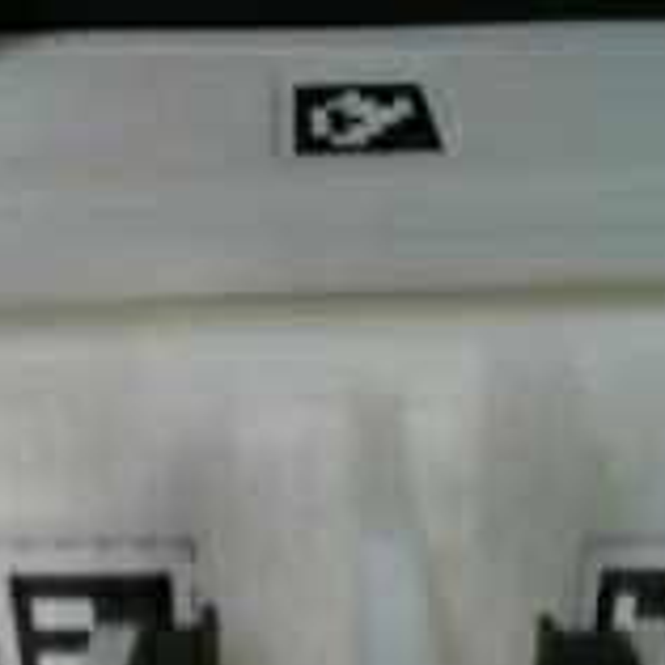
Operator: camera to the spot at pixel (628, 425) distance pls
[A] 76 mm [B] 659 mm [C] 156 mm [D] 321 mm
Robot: A
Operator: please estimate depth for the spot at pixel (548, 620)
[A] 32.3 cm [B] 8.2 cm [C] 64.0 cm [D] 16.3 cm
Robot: B
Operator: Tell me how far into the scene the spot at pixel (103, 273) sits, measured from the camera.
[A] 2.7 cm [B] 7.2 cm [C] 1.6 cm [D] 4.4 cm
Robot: B
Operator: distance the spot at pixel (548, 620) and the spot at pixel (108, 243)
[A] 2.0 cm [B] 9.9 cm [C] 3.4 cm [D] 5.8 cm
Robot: D
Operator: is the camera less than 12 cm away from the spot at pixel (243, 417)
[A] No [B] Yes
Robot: B
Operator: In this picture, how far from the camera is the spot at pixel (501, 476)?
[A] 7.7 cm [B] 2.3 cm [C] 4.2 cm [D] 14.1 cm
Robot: A
